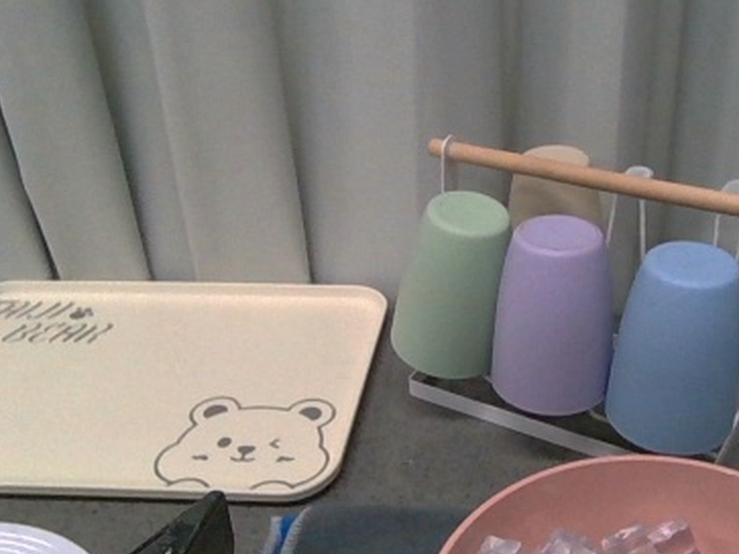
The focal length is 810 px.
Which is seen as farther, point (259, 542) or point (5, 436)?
point (5, 436)

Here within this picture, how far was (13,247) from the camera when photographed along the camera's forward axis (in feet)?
2.555

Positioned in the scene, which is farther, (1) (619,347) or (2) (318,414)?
(2) (318,414)

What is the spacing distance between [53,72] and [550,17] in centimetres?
38.4

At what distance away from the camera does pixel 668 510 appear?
1.227 feet

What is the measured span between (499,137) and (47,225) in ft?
1.313

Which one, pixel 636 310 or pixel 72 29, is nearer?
pixel 636 310

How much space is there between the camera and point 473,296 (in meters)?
0.500

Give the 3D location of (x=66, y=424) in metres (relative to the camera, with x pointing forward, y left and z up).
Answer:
(0.612, 0.217, -0.108)

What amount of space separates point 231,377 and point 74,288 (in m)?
0.225

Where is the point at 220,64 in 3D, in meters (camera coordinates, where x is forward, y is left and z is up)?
(0.647, 0.110, 0.160)

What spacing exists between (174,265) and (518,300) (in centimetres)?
40.5

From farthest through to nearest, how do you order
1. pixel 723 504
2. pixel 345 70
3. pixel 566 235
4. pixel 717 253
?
pixel 345 70 > pixel 566 235 > pixel 717 253 > pixel 723 504

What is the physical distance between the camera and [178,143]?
68.6 cm

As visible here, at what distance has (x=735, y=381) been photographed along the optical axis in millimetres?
431

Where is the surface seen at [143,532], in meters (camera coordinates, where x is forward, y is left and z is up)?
(0.509, 0.137, -0.157)

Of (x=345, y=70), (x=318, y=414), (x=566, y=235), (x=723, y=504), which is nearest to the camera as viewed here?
(x=723, y=504)

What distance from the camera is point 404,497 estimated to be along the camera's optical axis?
1.680 ft

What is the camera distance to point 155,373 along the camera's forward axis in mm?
660

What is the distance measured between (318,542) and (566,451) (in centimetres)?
18.2

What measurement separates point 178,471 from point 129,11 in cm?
35.7

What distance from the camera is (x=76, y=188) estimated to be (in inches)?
28.55

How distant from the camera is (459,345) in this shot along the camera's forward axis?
52.1 centimetres
